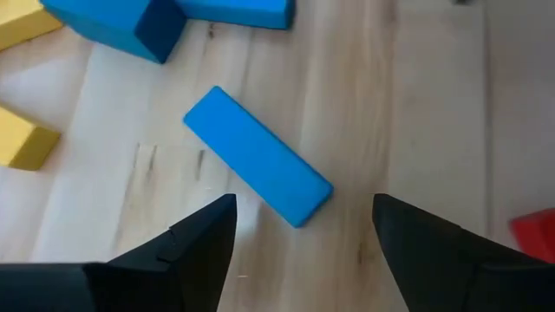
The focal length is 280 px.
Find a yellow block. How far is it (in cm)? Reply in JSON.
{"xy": [28, 139], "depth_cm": 14.3}
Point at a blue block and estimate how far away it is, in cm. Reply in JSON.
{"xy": [291, 186], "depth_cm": 12.5}
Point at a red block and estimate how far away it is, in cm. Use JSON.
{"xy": [532, 226], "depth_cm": 11.4}
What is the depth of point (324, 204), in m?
0.135
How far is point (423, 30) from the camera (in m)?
0.149
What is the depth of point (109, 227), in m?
0.143
